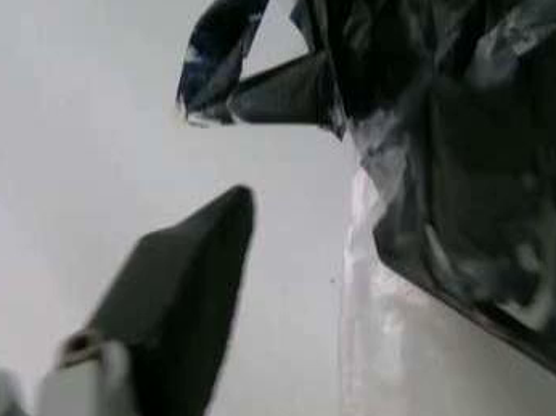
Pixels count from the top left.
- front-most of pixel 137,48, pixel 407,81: pixel 407,81
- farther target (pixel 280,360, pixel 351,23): pixel 280,360
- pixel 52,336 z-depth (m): 0.570
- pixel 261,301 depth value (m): 0.309
